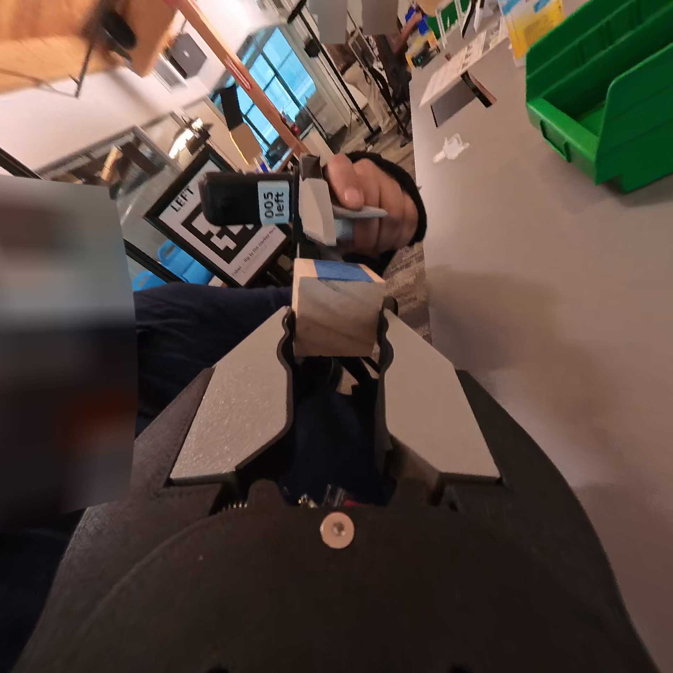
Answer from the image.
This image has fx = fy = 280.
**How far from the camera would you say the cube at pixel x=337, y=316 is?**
4.9 inches or so.

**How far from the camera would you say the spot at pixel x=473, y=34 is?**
40.4 inches or so.

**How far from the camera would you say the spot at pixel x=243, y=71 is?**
157.8 inches or so.

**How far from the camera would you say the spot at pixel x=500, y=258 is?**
11.9 inches or so.

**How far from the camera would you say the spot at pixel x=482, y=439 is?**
2.8 inches or so.

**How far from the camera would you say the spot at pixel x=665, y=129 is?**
8.2 inches or so.

